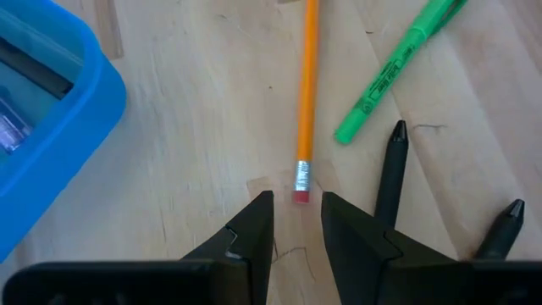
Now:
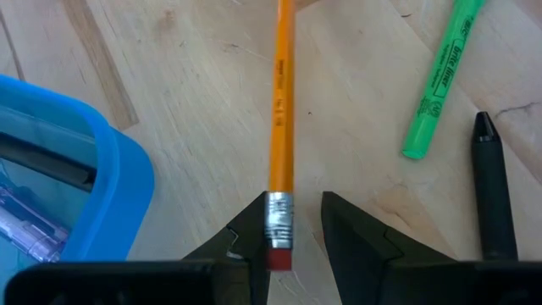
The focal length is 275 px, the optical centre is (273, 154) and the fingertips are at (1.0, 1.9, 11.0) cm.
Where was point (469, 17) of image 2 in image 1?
[411, 46]
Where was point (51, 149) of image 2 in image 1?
[36, 57]
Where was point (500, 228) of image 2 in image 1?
[388, 206]
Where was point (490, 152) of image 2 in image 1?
[398, 150]
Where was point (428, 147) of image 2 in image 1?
[354, 137]
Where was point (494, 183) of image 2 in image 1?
[393, 173]
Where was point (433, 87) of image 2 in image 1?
[370, 90]
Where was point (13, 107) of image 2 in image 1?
[12, 13]
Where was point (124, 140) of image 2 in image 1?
[108, 67]
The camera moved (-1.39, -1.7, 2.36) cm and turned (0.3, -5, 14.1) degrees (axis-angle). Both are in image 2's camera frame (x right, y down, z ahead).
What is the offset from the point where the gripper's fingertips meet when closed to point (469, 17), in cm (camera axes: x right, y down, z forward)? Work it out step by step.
Same point in image 1: (411, 46)
Lens distortion: small
Corrected for the turn = (411, 46) rotated by (-0.3, 5, -14.1) degrees = (410, 8)
Parallax in x = 410 - 469 = -59 px
Pixels from centre = 410 - 273 = 137 px
Depth = (focal length * move right - pixels from centre * move ahead) / parallax = (275 * (-1.39) - 137 * 2.36) / (-59) = (-382.25 - 323.32) / (-59) = -705.57 / (-59) = 12.0 cm
Right of the camera = (x - centre x) * depth / focal length = (469 - 273) * 12.0 / 275 = 8.6 cm
Down from the camera = (y - centre y) * depth / focal length = (17 - 154) * 12.0 / 275 = -6.0 cm
Offset = (right, down, depth) - fingertips = (8.6, -6.0, 12.0) - (1.0, 1.9, 11.0) = (7.6, -7.9, 1.0) cm
Between the fingers? no
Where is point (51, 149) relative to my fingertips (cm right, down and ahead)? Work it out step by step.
Same point in image 1: (36, 57)
Lens distortion: small
Corrected for the turn = (36, 57) rotated by (-0.3, 5, -14.1) degrees = (60, 119)
Parallax in y = 119 - 149 = -30 px
Pixels from centre = 119 - 154 = -35 px
Depth = (focal length * move down - pixels from centre * move ahead) / parallax = (275 * (-1.7) - (-35) * 2.36) / (-30) = (-467.5 - (-82.6)) / (-30) = -384.9 / (-30) = 12.8 cm
Right of the camera ~ -10.5 cm
Down from the camera ~ -0.2 cm
Offset = (right, down, depth) - fingertips = (-10.5, -0.2, 12.8) - (1.0, 1.9, 11.0) = (-11.5, -2.1, 1.8) cm
Between the fingers? no
